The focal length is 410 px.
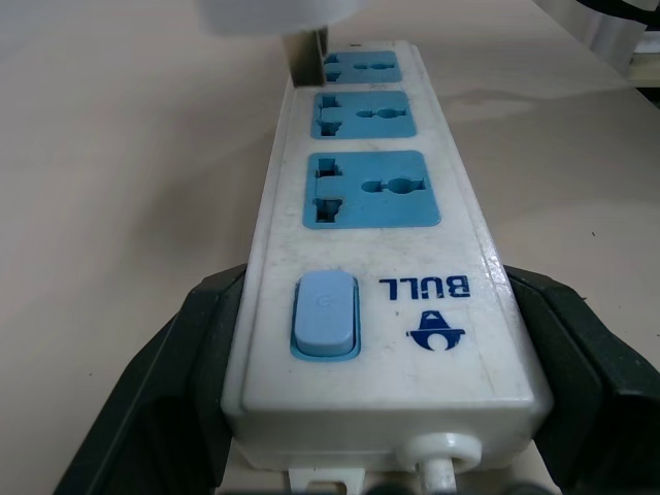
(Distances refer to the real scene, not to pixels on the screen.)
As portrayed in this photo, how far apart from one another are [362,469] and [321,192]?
2.46 inches

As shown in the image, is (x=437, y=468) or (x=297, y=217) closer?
(x=437, y=468)

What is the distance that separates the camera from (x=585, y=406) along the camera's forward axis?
61mm

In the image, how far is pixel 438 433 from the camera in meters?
0.07

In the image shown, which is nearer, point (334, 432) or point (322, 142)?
point (334, 432)

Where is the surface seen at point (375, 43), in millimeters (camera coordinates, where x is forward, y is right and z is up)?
(175, 20, 89)

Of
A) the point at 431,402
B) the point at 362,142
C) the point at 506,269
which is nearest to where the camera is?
the point at 431,402

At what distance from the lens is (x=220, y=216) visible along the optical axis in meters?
0.14

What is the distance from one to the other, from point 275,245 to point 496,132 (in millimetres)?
137

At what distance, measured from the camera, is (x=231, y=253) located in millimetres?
131

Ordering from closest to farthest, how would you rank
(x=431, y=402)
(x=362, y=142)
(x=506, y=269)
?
(x=431, y=402) → (x=506, y=269) → (x=362, y=142)

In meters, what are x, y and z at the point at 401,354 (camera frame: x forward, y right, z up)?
(0.070, 0.012, -0.018)

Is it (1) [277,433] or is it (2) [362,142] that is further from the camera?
(2) [362,142]

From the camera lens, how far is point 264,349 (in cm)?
7.1

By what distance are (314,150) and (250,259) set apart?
0.04 meters

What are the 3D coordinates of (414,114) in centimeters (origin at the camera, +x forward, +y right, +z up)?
(12.9, 2.7, 4.3)

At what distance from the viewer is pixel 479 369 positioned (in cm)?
6.8

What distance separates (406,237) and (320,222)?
0.81 inches

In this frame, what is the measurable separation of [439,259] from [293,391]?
40mm

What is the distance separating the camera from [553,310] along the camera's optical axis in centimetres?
7.0

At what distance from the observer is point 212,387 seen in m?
0.07

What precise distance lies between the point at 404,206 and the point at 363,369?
44 millimetres

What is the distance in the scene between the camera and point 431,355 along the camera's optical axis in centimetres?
7.0
